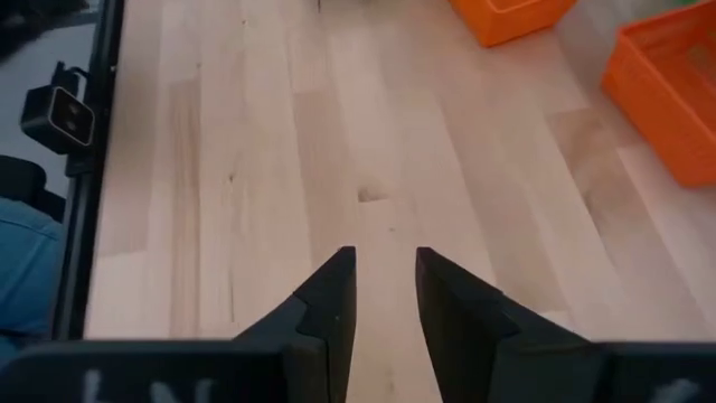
The distance between the lens and the point at (387, 36) is 39 cm.
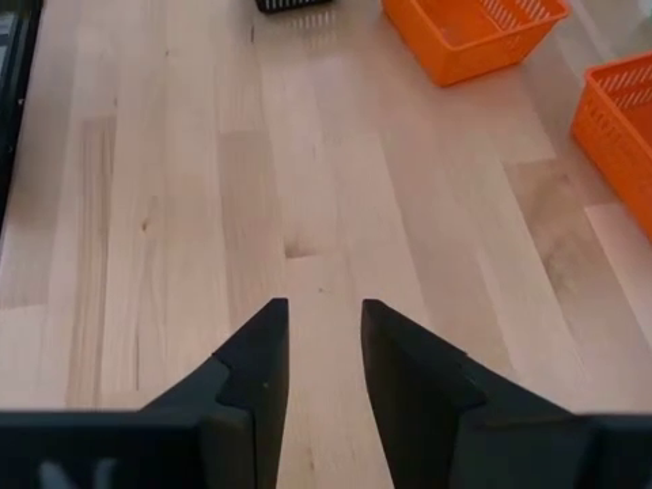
The distance between the lens and the point at (489, 361) is 30 cm.
